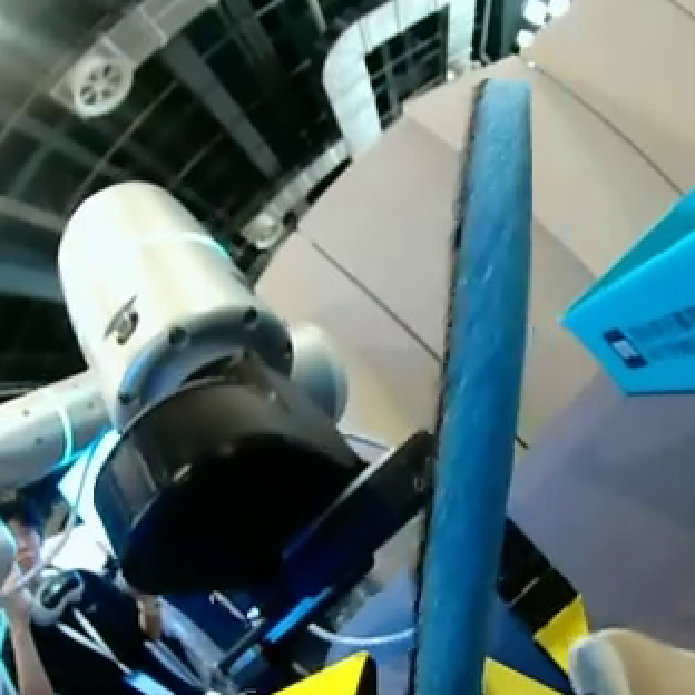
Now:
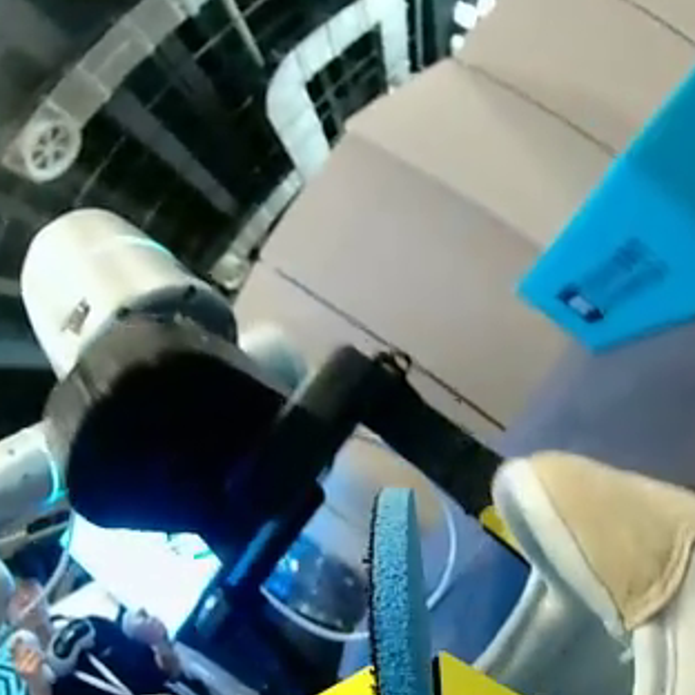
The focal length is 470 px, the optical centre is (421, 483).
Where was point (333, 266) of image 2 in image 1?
[370, 247]
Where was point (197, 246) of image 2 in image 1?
[232, 203]
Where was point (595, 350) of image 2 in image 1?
[629, 394]
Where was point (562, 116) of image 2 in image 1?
[621, 133]
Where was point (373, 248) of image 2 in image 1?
[413, 235]
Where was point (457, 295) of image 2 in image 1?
hidden
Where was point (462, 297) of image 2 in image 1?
hidden
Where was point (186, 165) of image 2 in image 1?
[234, 122]
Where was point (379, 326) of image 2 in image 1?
[408, 314]
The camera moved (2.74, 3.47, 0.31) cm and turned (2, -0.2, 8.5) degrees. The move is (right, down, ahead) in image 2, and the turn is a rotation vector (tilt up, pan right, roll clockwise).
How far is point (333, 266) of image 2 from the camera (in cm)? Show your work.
In image 1: (370, 247)
Lens distortion: too large to triangulate
Estimated depth ≈ 173.4 cm
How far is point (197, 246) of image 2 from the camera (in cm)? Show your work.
In image 1: (232, 203)
Lens distortion: too large to triangulate
Estimated depth ≈ 442.2 cm
